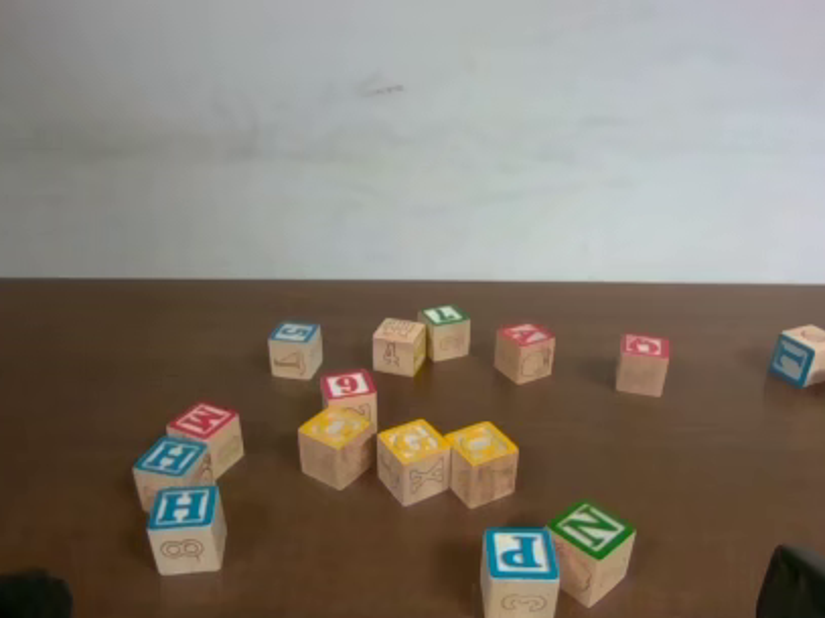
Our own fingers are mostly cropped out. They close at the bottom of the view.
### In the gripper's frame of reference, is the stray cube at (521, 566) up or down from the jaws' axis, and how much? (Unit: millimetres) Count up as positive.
-128

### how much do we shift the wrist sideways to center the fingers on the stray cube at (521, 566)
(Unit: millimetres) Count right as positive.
55

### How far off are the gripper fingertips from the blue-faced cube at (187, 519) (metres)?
0.235

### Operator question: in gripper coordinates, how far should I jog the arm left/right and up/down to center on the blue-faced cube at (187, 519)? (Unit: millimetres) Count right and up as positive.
(-96, -127)

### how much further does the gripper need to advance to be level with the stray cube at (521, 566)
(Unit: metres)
0.144

